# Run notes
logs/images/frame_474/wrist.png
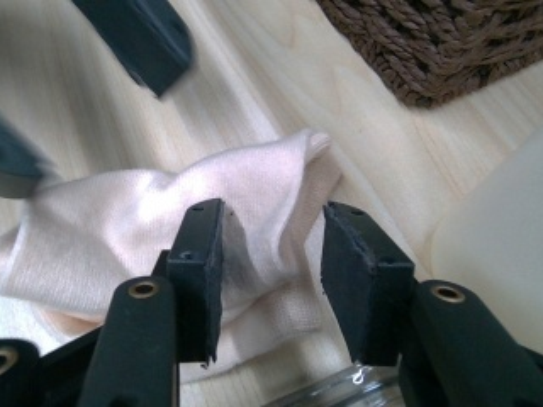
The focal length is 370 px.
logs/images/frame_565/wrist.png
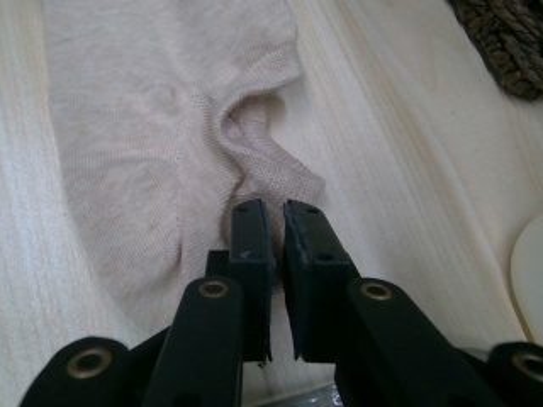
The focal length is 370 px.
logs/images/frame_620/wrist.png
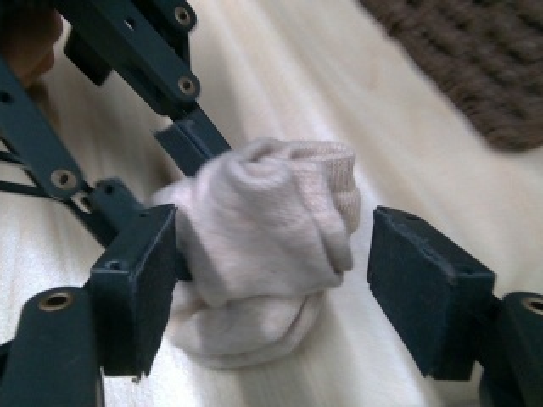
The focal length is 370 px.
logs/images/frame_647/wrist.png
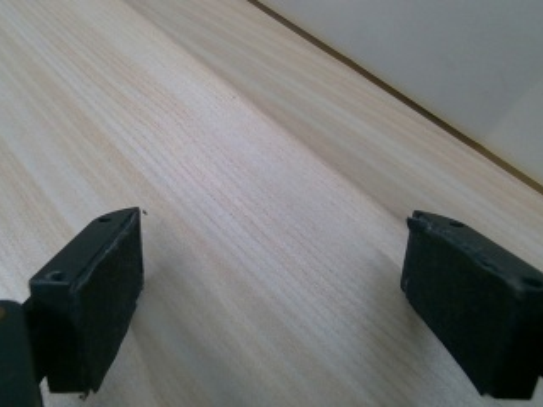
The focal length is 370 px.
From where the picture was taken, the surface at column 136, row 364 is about 8.9 cm away.
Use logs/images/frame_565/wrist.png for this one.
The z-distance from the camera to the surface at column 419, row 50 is 15.0 cm.
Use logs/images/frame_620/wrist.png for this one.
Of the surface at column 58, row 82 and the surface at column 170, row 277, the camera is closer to the surface at column 170, row 277.
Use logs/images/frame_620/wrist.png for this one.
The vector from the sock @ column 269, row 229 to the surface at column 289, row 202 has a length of 1.0 cm.
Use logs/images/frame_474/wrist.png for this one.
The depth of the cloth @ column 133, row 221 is 8.6 cm.
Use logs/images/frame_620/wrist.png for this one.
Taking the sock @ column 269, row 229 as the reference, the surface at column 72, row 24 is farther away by 2.2 cm.
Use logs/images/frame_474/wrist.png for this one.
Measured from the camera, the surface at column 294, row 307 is 11.1 cm away.
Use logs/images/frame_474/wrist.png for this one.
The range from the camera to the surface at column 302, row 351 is 11.4 cm.
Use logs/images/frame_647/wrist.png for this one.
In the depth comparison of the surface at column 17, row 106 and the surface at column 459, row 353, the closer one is the surface at column 459, row 353.
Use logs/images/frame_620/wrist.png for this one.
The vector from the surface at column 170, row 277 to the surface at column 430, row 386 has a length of 9.3 cm.
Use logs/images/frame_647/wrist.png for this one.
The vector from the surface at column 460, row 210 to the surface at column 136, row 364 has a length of 10.5 cm.
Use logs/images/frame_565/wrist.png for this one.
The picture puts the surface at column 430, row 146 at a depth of 13.6 cm.
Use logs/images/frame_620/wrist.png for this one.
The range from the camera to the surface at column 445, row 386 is 11.7 cm.
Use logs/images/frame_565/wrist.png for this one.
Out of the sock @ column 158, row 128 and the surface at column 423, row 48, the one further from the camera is the surface at column 423, row 48.
